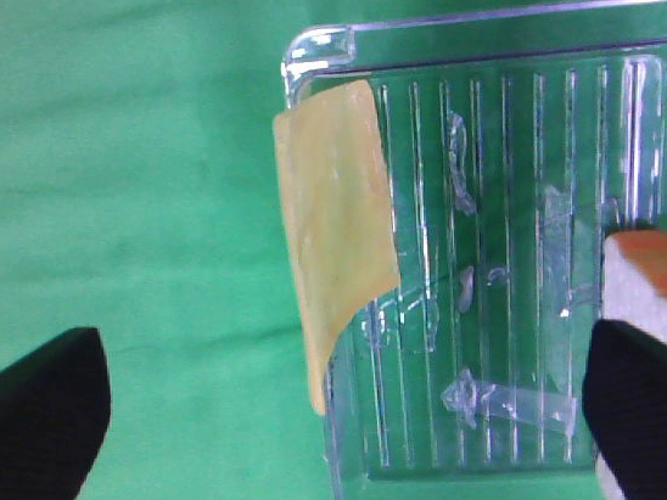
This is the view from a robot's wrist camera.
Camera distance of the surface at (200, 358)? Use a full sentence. The distance from the camera to the surface at (200, 358) is 26.2 centimeters.
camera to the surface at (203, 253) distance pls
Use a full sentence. From where the picture was taken, the surface at (203, 253) is about 24.6 centimeters away.
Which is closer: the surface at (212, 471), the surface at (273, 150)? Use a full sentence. Looking at the surface at (212, 471) and the surface at (273, 150), the camera sits closer to the surface at (273, 150).
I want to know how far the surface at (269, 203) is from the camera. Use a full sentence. The surface at (269, 203) lies at roughly 23.7 centimeters from the camera.
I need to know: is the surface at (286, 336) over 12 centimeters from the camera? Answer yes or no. Yes.
